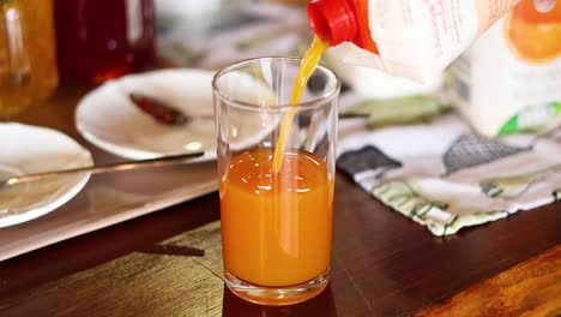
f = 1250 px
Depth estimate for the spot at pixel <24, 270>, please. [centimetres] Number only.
71.8
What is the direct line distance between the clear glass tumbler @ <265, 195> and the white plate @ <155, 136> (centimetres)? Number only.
21.7
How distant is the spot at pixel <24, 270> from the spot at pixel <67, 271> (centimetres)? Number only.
2.5
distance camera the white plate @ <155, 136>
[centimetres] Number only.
86.4
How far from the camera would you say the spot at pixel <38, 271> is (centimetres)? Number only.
71.7
